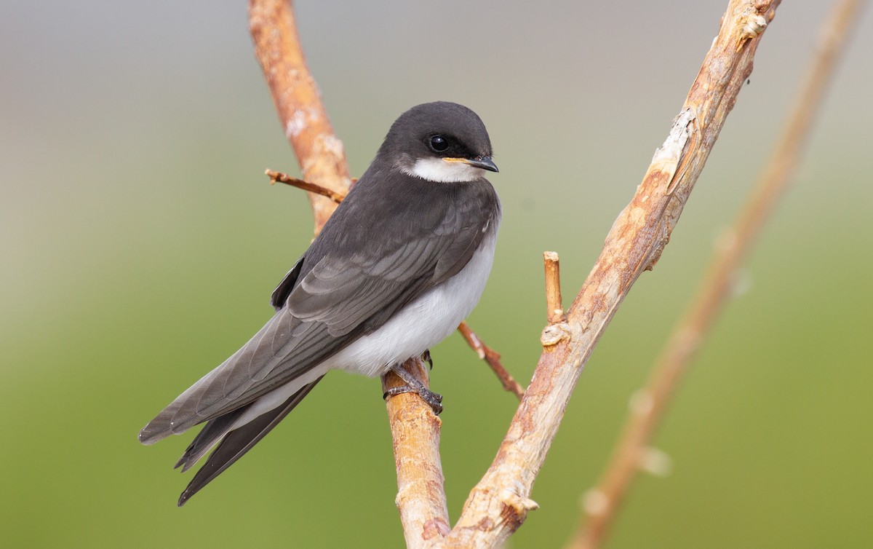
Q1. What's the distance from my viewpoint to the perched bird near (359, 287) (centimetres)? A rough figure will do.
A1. around 35 centimetres

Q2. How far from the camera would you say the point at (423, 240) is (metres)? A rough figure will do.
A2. around 0.35 metres

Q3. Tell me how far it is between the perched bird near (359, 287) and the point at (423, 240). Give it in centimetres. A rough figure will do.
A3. around 2 centimetres

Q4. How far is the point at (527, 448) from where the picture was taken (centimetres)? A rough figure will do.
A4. around 26 centimetres

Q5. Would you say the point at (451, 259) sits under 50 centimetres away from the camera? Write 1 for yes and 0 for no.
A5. 1

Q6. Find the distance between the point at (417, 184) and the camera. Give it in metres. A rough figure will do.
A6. around 0.37 metres

